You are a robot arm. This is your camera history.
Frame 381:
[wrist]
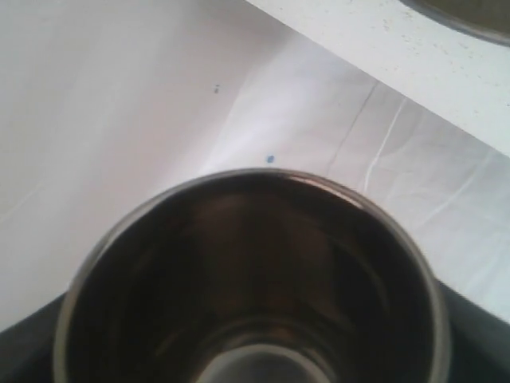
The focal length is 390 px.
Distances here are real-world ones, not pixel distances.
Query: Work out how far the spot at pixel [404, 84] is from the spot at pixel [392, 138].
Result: 12.6 centimeters
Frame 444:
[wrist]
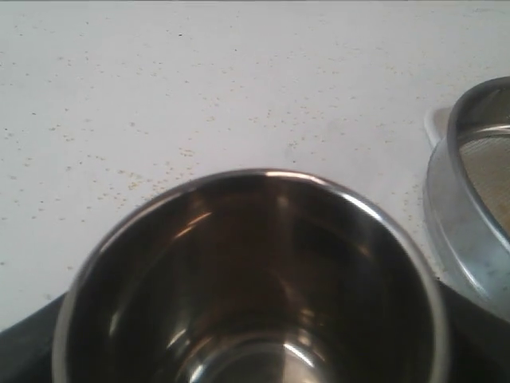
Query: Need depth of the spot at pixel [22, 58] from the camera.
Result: 35.6 centimeters
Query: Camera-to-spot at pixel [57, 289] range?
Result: 20.6 centimeters
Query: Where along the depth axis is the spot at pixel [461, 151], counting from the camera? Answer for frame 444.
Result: 28.7 centimeters
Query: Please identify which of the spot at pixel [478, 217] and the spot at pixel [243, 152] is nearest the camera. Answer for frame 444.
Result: The spot at pixel [478, 217]
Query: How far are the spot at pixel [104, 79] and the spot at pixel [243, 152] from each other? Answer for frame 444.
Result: 14.9 centimeters
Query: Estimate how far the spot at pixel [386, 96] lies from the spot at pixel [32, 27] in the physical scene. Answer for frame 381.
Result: 47.3 centimeters
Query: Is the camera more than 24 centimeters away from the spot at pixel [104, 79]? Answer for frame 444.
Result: Yep
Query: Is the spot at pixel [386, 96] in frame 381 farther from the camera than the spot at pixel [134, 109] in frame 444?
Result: Yep
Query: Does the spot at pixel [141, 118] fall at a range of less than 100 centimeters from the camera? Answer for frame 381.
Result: Yep
